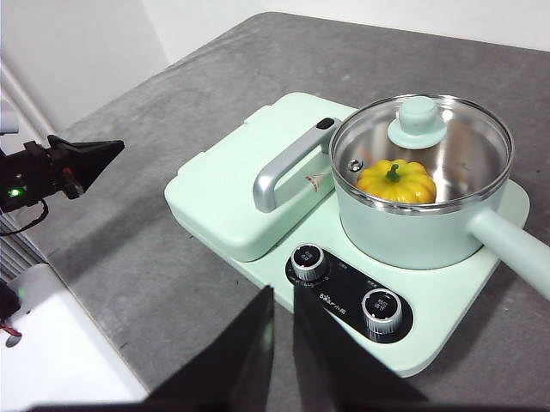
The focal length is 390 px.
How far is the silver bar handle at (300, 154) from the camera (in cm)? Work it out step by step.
Actual size: about 13.2 cm
Opposite edges: (254, 203), (335, 118)
Size in the image = sqrt((335 - 254)^2 + (203 - 118)^2) = 117 px
Depth = focal length * actual size / size in the image = 390 * 13.2 / 117 = 44.0 cm
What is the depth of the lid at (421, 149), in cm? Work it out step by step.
Actual size: about 10.2 cm
Opposite edges: (420, 94), (423, 212)
Size in the image = sqrt((423 - 420)^2 + (212 - 94)^2) = 118 px
Depth = focal length * actual size / size in the image = 390 * 10.2 / 118 = 33.7 cm
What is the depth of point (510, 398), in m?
0.327
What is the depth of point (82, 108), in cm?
145.6
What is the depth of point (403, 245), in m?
0.344
